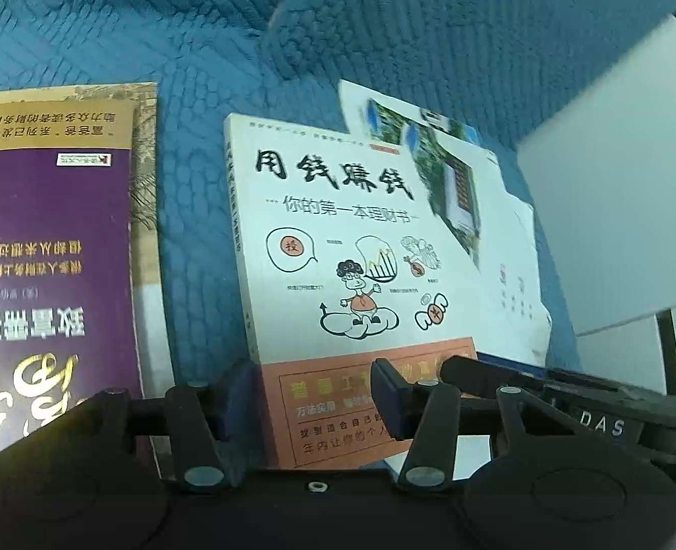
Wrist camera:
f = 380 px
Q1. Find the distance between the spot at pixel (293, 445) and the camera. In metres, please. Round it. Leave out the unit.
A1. 0.18

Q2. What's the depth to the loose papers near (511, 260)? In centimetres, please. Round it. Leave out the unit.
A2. 36

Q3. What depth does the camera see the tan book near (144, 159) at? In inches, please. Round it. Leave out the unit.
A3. 7

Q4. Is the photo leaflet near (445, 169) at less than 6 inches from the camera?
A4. no

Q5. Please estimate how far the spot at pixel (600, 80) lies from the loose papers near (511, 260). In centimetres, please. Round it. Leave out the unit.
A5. 33

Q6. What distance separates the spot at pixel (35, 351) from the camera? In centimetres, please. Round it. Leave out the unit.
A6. 12

